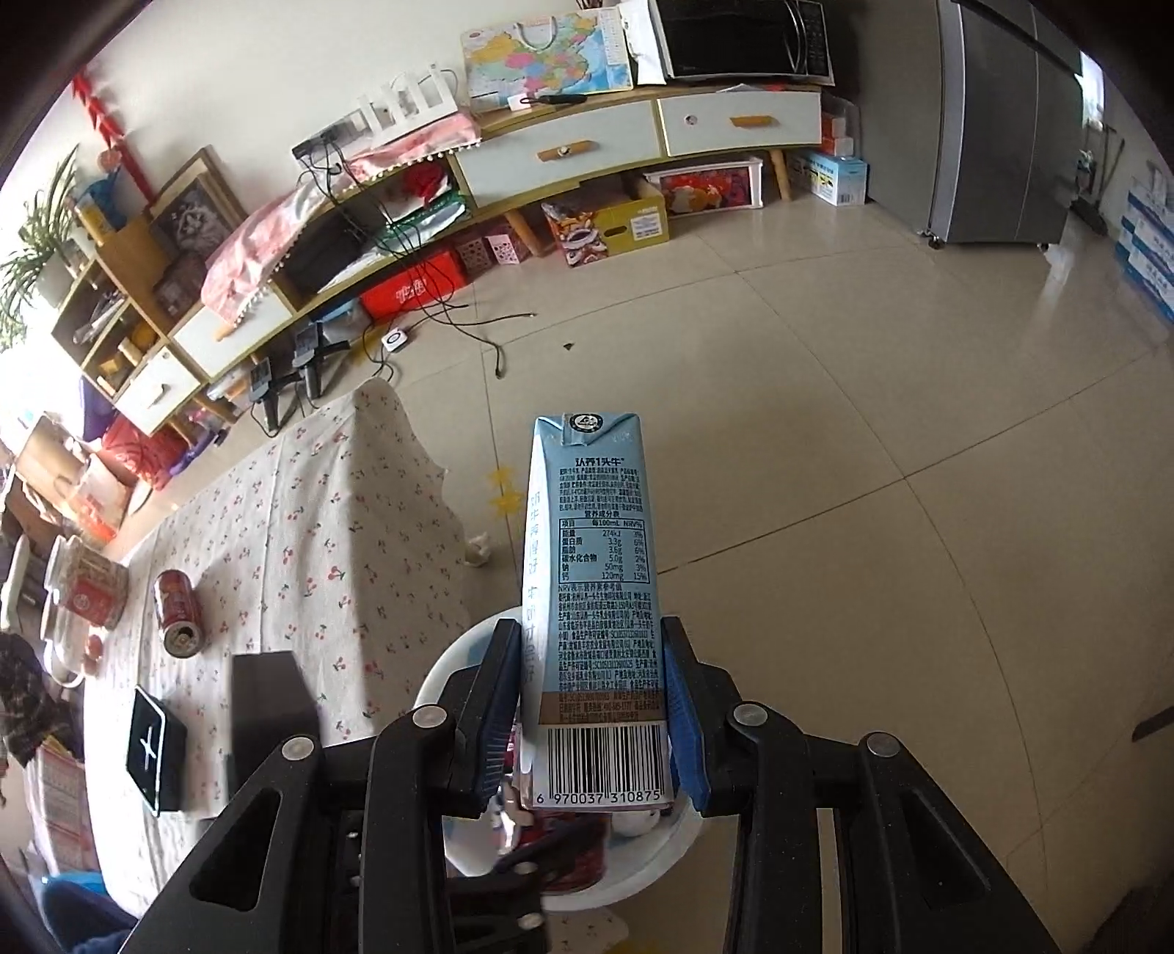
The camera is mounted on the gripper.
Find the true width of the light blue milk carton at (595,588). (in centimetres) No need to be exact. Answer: 3 cm.
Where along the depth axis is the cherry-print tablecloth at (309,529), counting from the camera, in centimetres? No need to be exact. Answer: 34 cm.
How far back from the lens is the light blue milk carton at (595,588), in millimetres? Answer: 110 mm.
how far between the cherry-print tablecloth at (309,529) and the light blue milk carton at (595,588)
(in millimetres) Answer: 340 mm.
